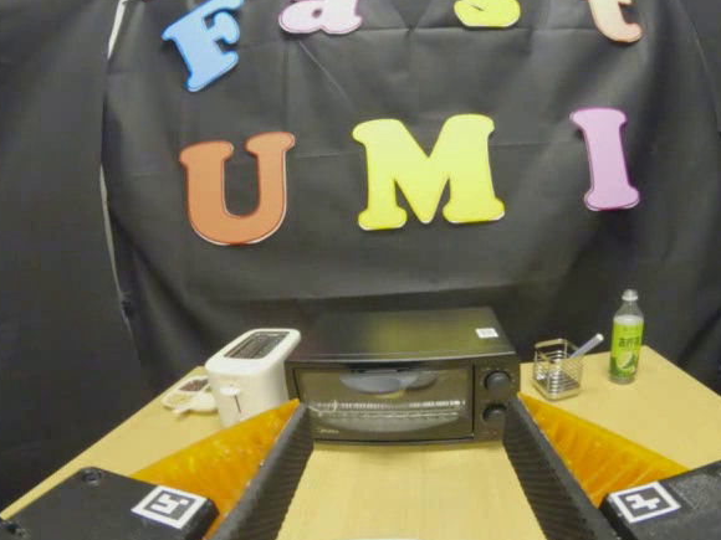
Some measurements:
- range to the boxy black toaster oven at (403, 375): 51 centimeters
- the green-labelled bottle at (628, 337) range from camera: 60 centimeters
- the spot at (88, 179) camera distance: 92 centimeters
